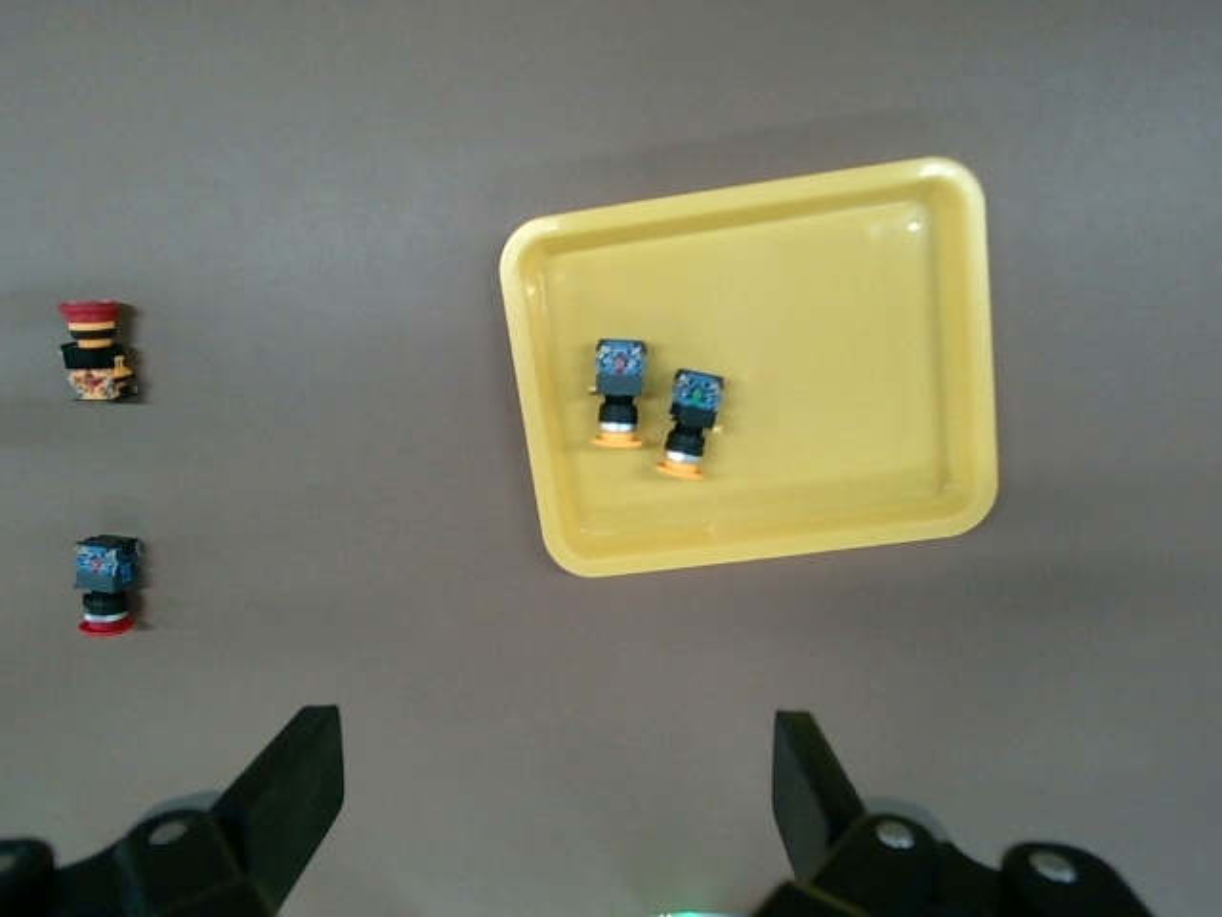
* **the yellow tray width:** 33 centimetres
* **the black red-capped button at x=107, y=583–the orange-bodied red-capped button at x=96, y=352 distance:** 18 centimetres
